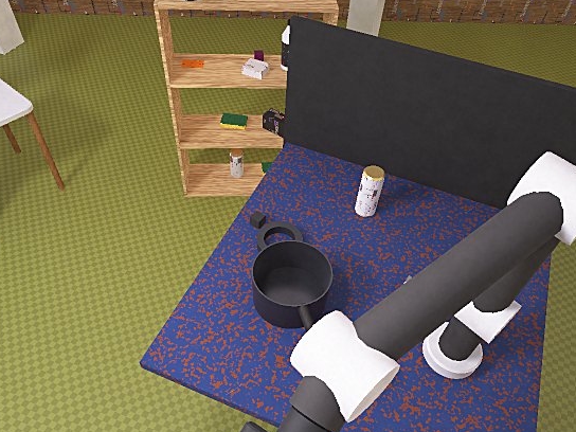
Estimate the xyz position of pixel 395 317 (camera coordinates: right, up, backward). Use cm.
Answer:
(12.5, -11.8, -54.5)

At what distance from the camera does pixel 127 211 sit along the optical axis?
2231mm

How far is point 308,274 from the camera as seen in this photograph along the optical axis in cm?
109.6

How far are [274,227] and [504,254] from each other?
65.6cm

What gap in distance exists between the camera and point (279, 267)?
1103 mm

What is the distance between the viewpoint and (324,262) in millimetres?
1029

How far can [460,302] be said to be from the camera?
1.846 feet

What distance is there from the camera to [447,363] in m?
0.93

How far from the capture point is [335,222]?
1.22 m

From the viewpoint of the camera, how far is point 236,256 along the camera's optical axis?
1.13 meters

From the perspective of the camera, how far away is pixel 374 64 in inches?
45.39

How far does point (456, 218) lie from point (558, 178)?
64.7 centimetres

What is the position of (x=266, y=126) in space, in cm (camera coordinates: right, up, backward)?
(-9.7, 39.7, -218.4)

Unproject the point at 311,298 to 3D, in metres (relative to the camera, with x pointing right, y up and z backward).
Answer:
(0.053, -0.184, -1.053)

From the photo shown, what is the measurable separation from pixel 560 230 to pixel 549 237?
23 mm

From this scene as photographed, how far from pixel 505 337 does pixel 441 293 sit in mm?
572
